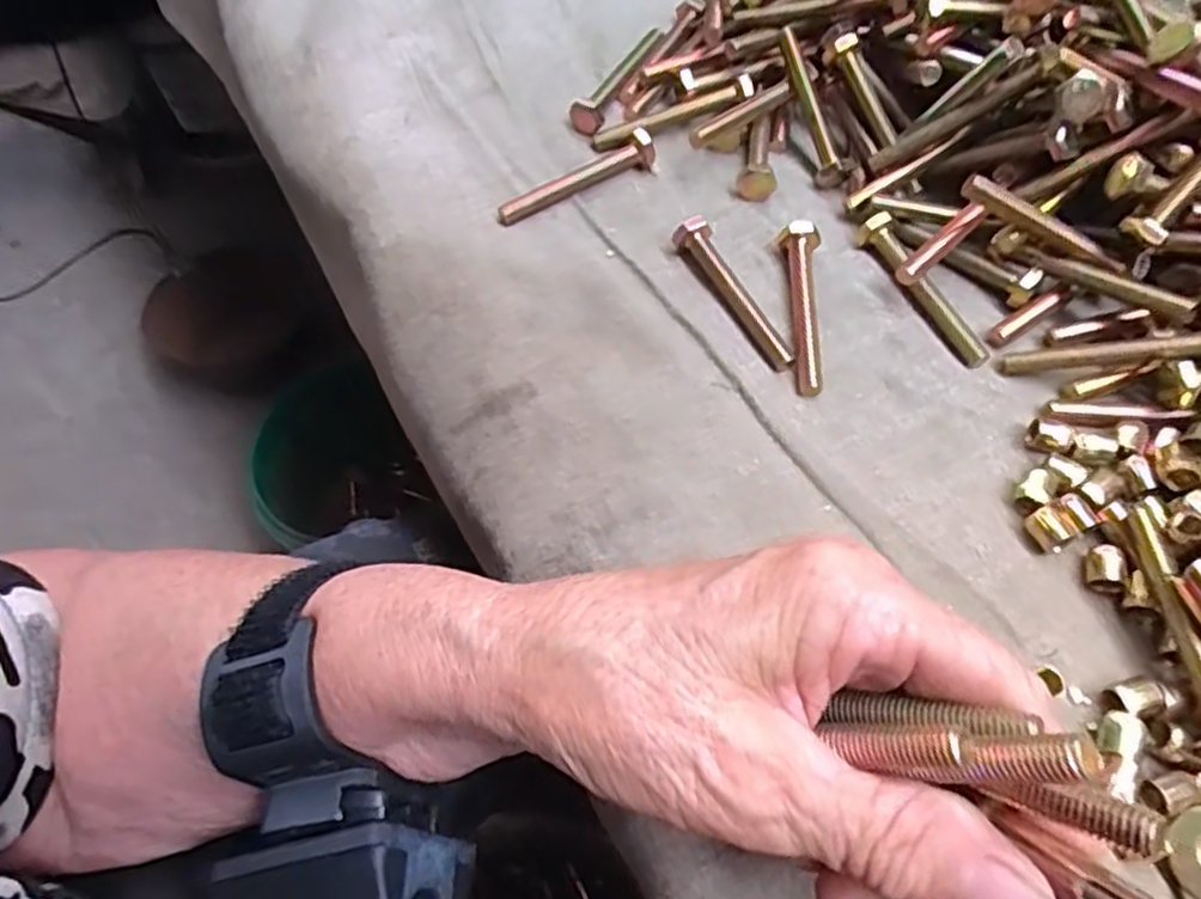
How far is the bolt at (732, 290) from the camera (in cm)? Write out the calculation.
Opposite edges: (683, 222), (779, 371)
Actual span ~ 6.2 cm
Span in the image = sqrt((779 - 683)**2 + (371 - 222)**2) = 177 px
Focal length ~ 770 px
Depth = focal length * actual span / span in the image = 770 * 6.2 / 177 = 27.0 cm
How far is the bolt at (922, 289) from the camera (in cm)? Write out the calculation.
Opposite edges: (866, 220), (973, 368)
Actual span ~ 6.3 cm
Span in the image = sqrt((973 - 866)**2 + (368 - 220)**2) = 183 px
Depth = focal length * actual span / span in the image = 770 * 6.3 / 183 = 26.5 cm
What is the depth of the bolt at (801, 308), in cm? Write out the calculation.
Opposite edges: (797, 219), (800, 396)
Actual span ~ 6.0 cm
Span in the image = sqrt((800 - 797)**2 + (396 - 219)**2) = 177 px
Depth = focal length * actual span / span in the image = 770 * 6.0 / 177 = 26.1 cm
